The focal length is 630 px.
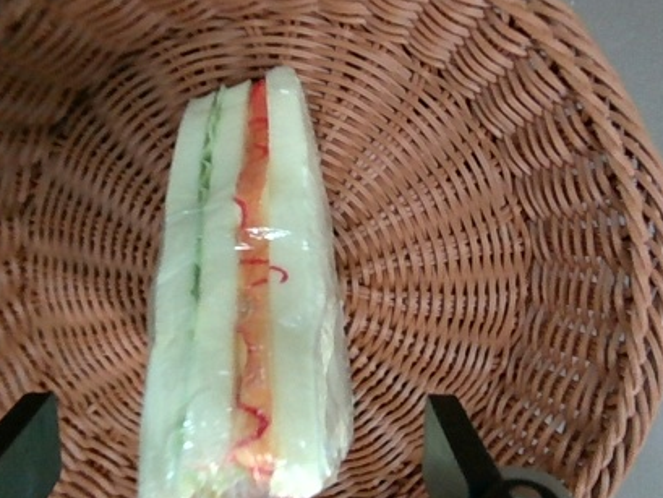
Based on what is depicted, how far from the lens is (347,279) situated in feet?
0.87

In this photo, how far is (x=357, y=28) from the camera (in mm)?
245

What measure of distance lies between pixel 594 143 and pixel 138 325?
0.19 metres

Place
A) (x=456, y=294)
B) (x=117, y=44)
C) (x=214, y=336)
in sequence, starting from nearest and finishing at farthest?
1. (x=214, y=336)
2. (x=117, y=44)
3. (x=456, y=294)

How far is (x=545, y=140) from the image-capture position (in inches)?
9.17

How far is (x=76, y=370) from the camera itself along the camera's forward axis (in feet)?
0.91

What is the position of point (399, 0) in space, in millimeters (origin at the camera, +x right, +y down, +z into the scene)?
(24, -89, 221)

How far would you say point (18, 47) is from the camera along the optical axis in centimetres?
21.4

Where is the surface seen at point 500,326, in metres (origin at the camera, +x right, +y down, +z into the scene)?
(0.070, 0.032, 0.271)

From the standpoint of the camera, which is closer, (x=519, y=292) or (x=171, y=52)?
(x=171, y=52)

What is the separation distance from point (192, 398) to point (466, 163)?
0.14 m

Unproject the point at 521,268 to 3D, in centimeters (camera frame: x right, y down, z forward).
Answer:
(7.8, 0.8, 26.5)

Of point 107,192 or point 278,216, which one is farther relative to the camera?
point 107,192

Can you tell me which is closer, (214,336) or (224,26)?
(214,336)

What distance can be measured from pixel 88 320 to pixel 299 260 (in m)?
0.13

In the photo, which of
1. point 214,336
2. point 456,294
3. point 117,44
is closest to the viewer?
point 214,336

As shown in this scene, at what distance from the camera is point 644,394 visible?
9.20 inches

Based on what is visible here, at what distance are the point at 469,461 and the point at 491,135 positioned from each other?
164 millimetres

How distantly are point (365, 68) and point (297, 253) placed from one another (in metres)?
0.10

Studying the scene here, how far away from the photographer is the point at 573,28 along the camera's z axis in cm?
20.4

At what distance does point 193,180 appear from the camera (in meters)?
0.21

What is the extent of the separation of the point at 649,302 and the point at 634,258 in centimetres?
1.6

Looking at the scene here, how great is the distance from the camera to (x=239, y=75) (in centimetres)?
24.6
